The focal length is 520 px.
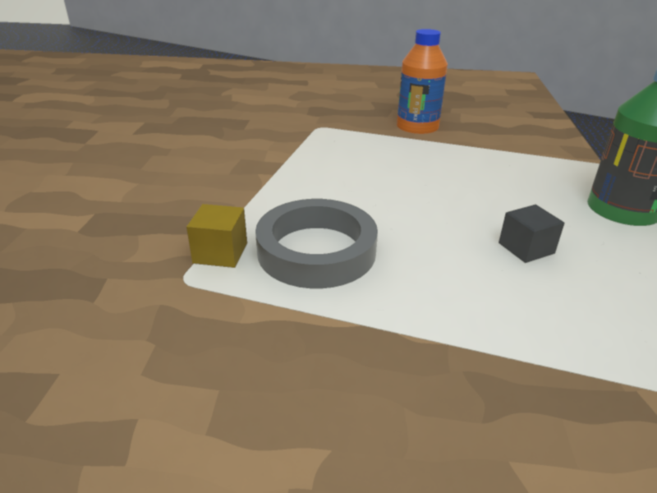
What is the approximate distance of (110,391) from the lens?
1.087ft

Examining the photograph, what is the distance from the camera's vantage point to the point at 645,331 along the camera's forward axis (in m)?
0.381

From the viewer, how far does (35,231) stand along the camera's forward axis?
483 millimetres

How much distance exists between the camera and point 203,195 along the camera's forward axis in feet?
1.782

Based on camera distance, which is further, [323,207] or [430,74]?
[430,74]

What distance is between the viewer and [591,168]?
23.87 inches

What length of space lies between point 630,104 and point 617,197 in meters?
0.085

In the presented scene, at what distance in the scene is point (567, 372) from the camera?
0.349 meters

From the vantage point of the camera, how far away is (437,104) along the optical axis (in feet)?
2.202

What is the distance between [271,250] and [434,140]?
339 millimetres

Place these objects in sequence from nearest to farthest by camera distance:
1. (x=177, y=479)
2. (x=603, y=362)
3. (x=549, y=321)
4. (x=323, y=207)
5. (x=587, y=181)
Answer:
(x=177, y=479) → (x=603, y=362) → (x=549, y=321) → (x=323, y=207) → (x=587, y=181)

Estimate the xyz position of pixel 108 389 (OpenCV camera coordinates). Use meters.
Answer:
(-0.140, 0.091, 0.333)

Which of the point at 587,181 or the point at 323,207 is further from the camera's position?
the point at 587,181

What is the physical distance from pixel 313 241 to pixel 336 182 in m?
0.116

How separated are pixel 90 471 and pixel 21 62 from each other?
2.958ft

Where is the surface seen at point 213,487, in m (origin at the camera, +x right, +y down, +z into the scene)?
(-0.062, 0.129, 0.279)

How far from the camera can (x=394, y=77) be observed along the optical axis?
2.919 feet
